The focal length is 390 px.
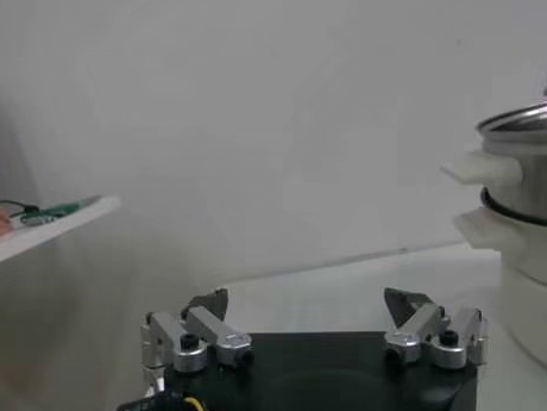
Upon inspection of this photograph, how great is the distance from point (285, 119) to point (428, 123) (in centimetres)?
23.3

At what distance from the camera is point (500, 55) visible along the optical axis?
58.2 centimetres

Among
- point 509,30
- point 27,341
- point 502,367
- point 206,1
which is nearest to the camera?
point 502,367

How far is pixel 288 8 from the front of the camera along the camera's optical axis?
24.31 inches

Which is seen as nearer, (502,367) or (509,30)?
(502,367)

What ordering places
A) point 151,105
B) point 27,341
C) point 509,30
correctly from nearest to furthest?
point 509,30, point 151,105, point 27,341

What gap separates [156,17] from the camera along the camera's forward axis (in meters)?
0.656

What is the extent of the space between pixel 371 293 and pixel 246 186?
0.282 meters

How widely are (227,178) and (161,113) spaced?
161 mm

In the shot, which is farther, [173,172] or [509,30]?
[173,172]

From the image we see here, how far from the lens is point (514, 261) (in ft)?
1.123

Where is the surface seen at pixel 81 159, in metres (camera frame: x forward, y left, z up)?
(0.735, 0.356, 0.086)

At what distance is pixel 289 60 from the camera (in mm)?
635

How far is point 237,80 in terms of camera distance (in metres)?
0.656

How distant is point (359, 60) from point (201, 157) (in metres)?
0.313

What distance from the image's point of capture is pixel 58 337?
2.754ft

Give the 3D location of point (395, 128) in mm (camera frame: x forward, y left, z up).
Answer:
(633, -200, 126)

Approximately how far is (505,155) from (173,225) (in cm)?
57.3

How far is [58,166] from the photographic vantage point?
0.746 meters

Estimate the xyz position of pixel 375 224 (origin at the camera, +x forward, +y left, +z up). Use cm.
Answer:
(67.5, -17.8, -3.3)

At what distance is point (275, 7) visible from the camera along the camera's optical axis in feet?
2.036

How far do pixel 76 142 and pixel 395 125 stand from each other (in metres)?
0.571

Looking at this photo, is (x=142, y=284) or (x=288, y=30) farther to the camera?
(x=142, y=284)
